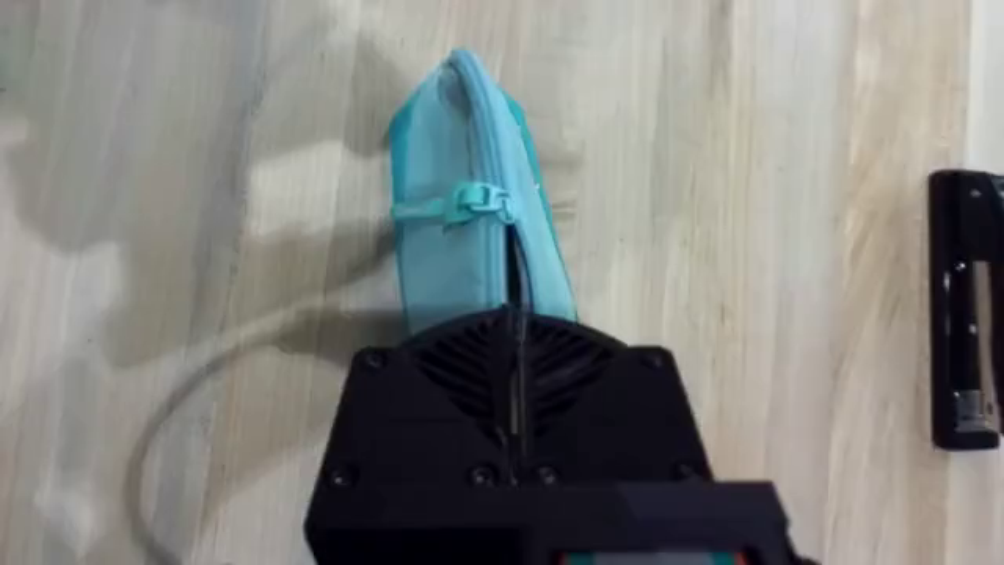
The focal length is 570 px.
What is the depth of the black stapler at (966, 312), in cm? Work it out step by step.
True size ≈ 18.1 cm
Opposite edges: (966, 170), (966, 449)
Size in pixels = 449 - 170 = 279 px
Depth = focal length * true size / size in pixels = 570 * 18.1 / 279 = 37.0 cm
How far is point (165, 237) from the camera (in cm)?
29.9
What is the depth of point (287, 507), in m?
0.30
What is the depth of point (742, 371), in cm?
35.7
